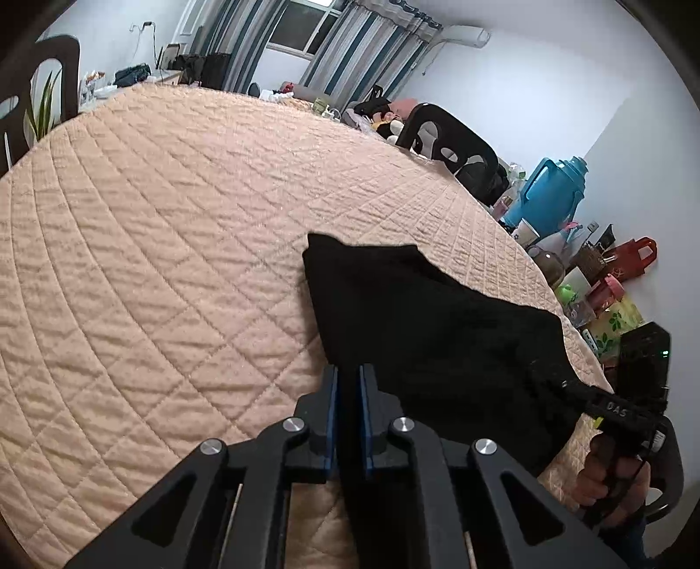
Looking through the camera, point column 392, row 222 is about 30.4 cm away.
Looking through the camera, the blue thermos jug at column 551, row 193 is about 57.3 cm away.
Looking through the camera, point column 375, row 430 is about 7.7 cm away.
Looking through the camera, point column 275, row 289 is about 16.6 cm away.
